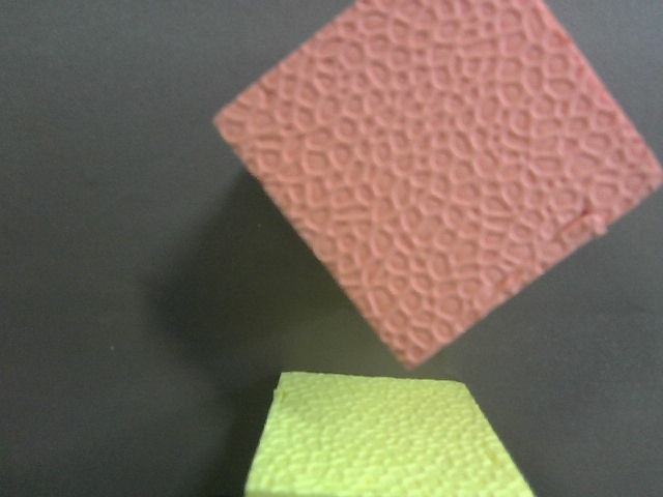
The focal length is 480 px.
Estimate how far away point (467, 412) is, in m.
0.137
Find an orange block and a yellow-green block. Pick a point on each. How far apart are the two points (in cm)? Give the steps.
Orange block: pixel (444, 175), depth ≈ 8.8 cm
Yellow-green block: pixel (383, 441), depth ≈ 11.9 cm
Gap across the image ≈ 6.1 cm
Depth gap = 11.9 - 8.8 = 3.1 cm
Distance = √(gap across the image² + depth gap²) = √(6.1² + 3.1²) = 6.8 cm
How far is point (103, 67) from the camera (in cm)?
14.6
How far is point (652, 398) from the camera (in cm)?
15.7
